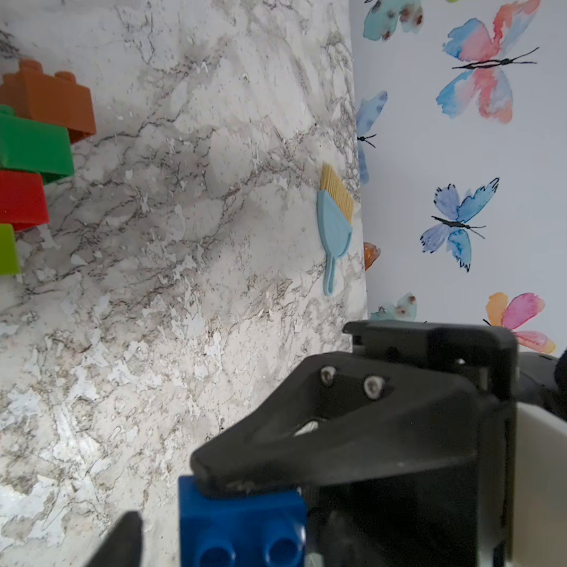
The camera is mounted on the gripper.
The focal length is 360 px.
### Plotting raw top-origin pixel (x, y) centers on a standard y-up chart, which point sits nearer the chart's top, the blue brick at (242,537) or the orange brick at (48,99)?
the blue brick

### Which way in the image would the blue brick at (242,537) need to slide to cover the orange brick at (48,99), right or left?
left

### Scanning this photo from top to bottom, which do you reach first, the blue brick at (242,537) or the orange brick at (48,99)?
the orange brick

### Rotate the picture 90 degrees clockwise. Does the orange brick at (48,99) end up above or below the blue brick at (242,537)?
above

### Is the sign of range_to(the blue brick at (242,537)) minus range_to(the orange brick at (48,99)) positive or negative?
negative

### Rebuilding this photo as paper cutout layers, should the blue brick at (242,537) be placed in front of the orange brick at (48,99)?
yes

